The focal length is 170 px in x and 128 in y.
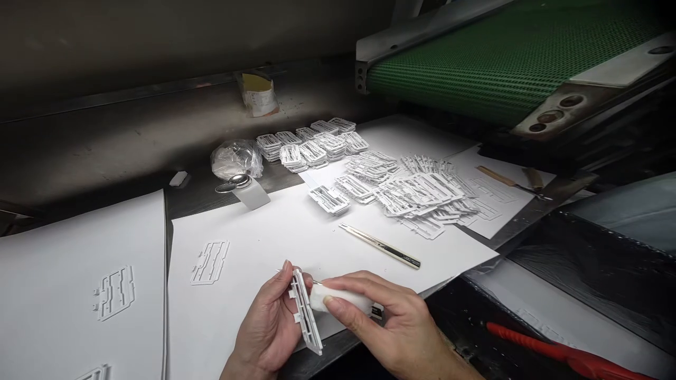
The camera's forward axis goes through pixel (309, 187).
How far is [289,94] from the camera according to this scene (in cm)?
42.5

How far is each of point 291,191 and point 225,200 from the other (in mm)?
158

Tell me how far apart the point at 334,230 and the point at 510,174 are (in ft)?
1.423

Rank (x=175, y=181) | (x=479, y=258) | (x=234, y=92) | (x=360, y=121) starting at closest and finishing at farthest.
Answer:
1. (x=479, y=258)
2. (x=234, y=92)
3. (x=175, y=181)
4. (x=360, y=121)

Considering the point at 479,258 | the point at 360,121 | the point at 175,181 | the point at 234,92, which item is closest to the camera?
the point at 479,258

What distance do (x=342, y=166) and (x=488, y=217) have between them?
12.40 inches

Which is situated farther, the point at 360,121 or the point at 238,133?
the point at 360,121

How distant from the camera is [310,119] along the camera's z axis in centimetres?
52.9

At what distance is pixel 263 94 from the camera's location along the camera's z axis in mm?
338

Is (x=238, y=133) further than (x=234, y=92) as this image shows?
Yes

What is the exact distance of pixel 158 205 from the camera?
0.385m

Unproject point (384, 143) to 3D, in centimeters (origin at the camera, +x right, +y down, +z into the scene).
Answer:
(27.8, -21.8, 61.4)

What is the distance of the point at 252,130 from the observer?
463 millimetres

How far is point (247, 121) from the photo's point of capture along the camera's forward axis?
43.0 centimetres

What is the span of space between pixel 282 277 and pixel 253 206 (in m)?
0.196

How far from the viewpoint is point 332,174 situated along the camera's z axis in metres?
0.424

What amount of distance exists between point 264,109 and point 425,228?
45.7 cm

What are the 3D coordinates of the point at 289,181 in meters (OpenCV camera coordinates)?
(-0.050, -0.021, 0.424)

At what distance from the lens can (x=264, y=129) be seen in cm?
47.7

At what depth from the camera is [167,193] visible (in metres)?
0.432

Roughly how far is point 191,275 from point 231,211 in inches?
6.01

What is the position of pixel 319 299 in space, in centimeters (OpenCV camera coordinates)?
(0.9, 13.8, 15.4)

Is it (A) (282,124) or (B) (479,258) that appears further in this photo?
(A) (282,124)
